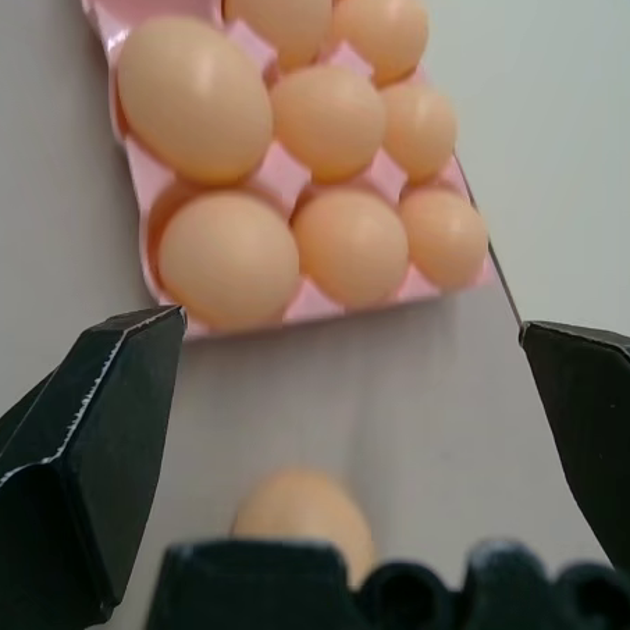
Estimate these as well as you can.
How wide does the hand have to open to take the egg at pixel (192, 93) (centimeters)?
around 4.7 cm
